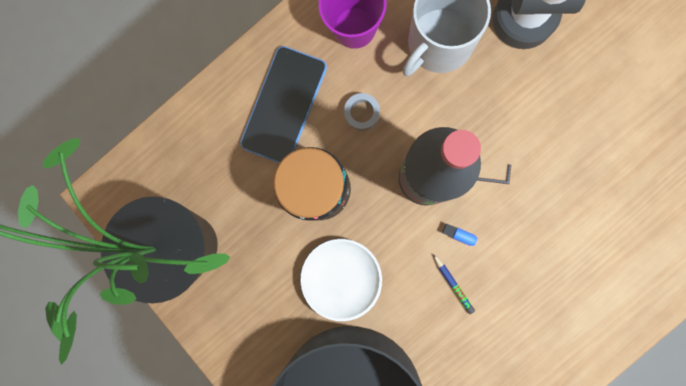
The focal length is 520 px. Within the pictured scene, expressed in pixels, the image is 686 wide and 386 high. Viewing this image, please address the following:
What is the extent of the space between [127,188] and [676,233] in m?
0.76

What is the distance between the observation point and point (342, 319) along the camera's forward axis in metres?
0.70

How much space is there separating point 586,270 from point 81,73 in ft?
4.49

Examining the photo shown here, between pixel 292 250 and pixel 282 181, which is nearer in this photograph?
pixel 282 181

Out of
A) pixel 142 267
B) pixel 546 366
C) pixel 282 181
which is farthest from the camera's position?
pixel 546 366

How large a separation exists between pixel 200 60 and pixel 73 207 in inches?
31.06

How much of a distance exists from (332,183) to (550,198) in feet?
1.03

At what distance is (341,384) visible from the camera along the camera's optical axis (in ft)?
2.34

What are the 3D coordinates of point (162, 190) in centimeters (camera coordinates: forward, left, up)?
(74.6, 25.6, 0.4)

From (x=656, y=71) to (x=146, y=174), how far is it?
720mm

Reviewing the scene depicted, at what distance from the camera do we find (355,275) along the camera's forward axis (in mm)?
719

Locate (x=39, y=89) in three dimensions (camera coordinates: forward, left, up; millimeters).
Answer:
(1464, 848, 288)

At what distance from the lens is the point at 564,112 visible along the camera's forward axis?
71.7 cm

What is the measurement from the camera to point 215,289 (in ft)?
2.41

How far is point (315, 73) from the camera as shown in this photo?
2.404 feet

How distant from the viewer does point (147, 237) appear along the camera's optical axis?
0.63 meters

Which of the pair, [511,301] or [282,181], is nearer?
[282,181]

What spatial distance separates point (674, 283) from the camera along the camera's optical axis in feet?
2.29

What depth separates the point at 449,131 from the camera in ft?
1.72

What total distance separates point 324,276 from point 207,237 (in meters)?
0.17

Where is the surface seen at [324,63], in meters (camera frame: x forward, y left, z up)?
(0.733, 0.026, 0.180)

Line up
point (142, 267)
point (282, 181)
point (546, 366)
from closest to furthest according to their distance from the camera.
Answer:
point (142, 267) < point (282, 181) < point (546, 366)
